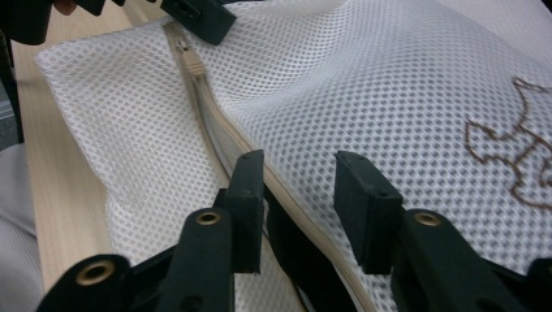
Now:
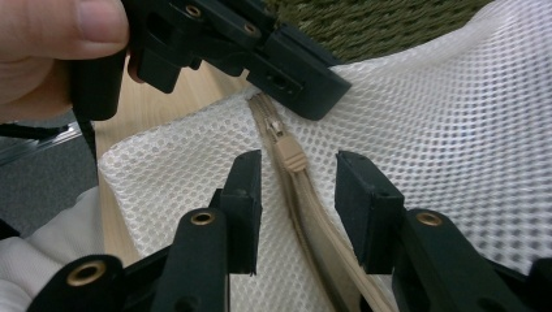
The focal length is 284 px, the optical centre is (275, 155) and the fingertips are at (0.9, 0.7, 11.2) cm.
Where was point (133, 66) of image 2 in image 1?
out of view
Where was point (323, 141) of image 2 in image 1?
[219, 60]
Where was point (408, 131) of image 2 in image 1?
[279, 58]
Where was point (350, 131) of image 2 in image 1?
[238, 54]
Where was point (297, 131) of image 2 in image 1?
[200, 52]
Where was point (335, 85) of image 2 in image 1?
[223, 15]
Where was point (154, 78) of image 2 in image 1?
[85, 1]
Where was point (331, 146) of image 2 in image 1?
[225, 64]
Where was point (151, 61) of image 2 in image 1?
out of view
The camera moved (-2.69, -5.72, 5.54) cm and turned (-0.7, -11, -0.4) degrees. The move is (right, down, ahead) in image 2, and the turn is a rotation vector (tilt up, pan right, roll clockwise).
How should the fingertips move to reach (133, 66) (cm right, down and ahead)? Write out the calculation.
Match in image 1: out of view, so can't triangulate
Depth by eye ≈ 13.6 cm
Right of the camera = (x - centre x) × depth / focal length = (133 - 275) × 13.6 / 284 = -6.8 cm
Down from the camera = (y - centre y) × depth / focal length = (66 - 155) × 13.6 / 284 = -4.3 cm
From the fingertips = (right, down, depth) - fingertips = (-6.8, -4.3, 13.6) - (0.9, 0.7, 11.2) = (-7.7, -5.0, 2.4) cm
Between the fingers? no
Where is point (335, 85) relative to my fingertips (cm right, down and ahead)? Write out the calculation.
Match in image 1: (223, 15)
Lens distortion: small
With the camera's turn undone = (223, 15) rotated by (0.7, 11, 0.4) degrees = (279, 13)
Parallax in y = 13 - 85 = -72 px
Pixels from centre = 13 - 155 = -142 px
Depth = (focal length × move down - pixels from centre × move ahead) / parallax = (284 × (-5.72) - (-142) × 5.54) / (-72) = (-1624.48 - (-786.68)) / (-72) = -837.8 / (-72) = 11.6 cm
Right of the camera = (x - centre x) × depth / focal length = (335 - 275) × 11.6 / 284 = 2.5 cm
Down from the camera = (y - centre y) × depth / focal length = (85 - 155) × 11.6 / 284 = -2.9 cm
From the fingertips = (right, down, depth) - fingertips = (2.5, -2.9, 11.6) - (0.9, 0.7, 11.2) = (1.6, -3.6, 0.4) cm
Between the fingers? no
